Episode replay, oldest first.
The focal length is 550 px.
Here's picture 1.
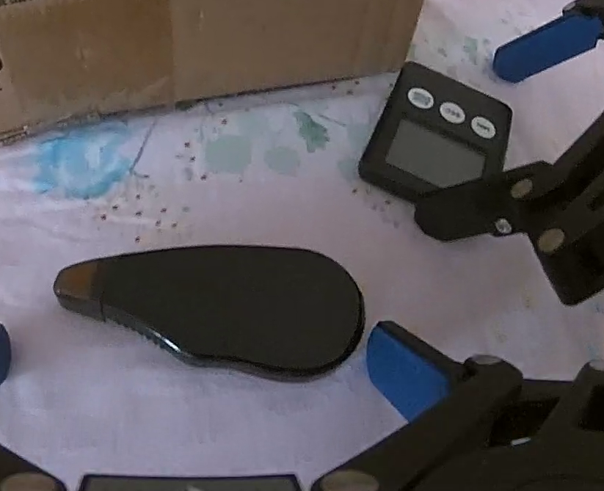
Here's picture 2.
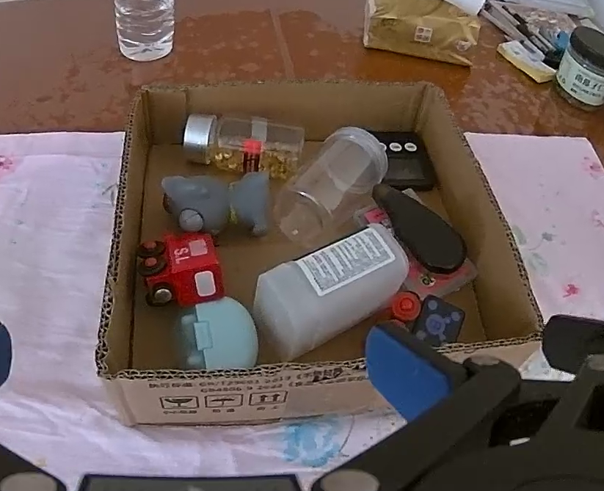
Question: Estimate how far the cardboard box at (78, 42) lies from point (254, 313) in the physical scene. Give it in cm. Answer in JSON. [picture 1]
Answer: {"result_cm": 9.8}

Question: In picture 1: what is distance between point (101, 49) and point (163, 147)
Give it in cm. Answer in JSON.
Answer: {"result_cm": 4.1}

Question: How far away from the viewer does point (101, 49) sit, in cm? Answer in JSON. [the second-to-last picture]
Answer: {"result_cm": 15.5}

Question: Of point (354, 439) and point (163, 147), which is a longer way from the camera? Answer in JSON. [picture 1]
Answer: {"result": "point (163, 147)"}

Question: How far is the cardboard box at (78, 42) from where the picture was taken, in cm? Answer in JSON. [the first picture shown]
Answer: {"result_cm": 14.9}

